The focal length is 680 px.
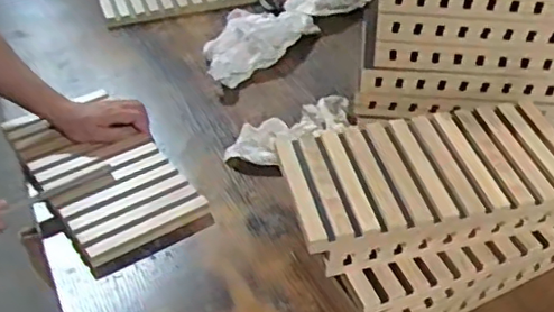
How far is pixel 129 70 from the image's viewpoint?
128.6 cm

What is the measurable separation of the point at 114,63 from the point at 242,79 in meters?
0.244

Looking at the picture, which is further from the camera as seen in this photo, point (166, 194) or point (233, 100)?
point (233, 100)

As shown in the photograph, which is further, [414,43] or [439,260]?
[414,43]

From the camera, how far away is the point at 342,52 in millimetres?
1381

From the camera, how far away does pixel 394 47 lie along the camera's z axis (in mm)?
1011

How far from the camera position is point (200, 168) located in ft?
3.560

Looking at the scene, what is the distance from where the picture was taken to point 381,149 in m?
0.929

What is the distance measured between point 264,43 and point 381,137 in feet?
1.515

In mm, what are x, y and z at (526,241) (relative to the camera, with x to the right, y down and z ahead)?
(313, 108, 845)

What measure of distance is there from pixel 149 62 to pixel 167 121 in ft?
0.550

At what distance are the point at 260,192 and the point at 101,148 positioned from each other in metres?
0.263

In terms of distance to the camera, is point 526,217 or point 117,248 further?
point 117,248

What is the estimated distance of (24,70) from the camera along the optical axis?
1.079m

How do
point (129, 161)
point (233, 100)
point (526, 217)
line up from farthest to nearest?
point (233, 100), point (129, 161), point (526, 217)

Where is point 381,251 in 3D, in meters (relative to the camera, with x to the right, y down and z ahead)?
(0.122, 0.112, 0.787)

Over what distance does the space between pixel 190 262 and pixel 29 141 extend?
0.378 metres

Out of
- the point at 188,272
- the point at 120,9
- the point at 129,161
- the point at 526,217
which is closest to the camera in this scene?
the point at 526,217

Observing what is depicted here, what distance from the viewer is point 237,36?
130.4 cm

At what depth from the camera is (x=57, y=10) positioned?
1.396 metres

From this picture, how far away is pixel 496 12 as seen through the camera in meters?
0.945

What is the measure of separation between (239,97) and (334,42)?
0.839 ft

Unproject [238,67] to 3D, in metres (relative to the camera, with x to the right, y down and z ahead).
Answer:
(-0.073, -0.167, 1.294)
